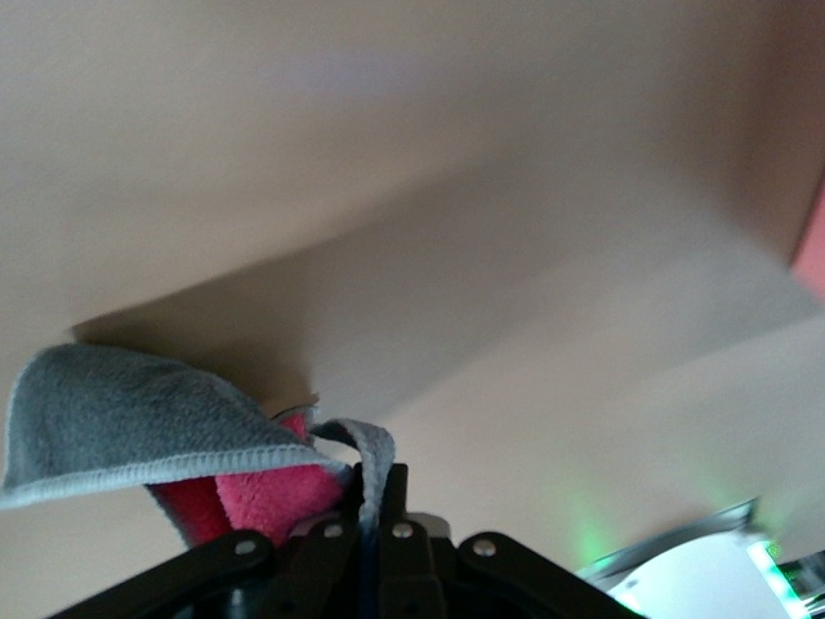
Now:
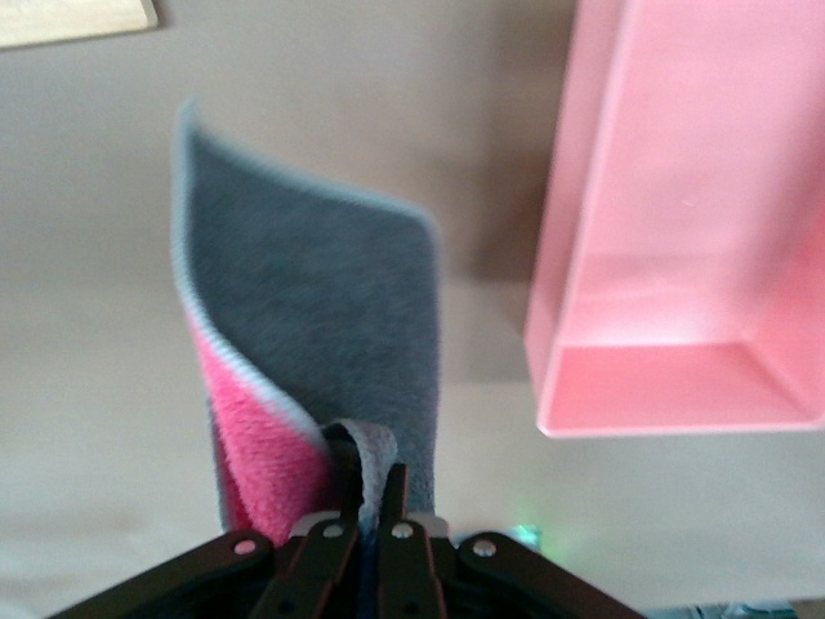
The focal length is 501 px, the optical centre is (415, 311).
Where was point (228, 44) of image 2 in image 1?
out of view
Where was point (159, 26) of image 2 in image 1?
out of view
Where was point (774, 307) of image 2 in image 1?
out of view
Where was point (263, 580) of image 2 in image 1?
on the gripper
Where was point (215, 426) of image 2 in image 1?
moved
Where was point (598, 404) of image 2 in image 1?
out of view
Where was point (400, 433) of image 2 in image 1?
moved
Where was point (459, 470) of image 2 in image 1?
[673, 467]
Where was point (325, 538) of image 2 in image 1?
on the gripper
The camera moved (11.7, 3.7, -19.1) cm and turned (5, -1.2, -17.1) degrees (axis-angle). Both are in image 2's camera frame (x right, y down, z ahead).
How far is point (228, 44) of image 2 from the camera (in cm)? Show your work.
Match in image 1: out of view, so can't triangulate
Depth by eye ≈ 31.7 cm
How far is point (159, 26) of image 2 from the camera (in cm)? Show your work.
Match in image 1: out of view, so can't triangulate
Depth by eye ≈ 30.9 cm
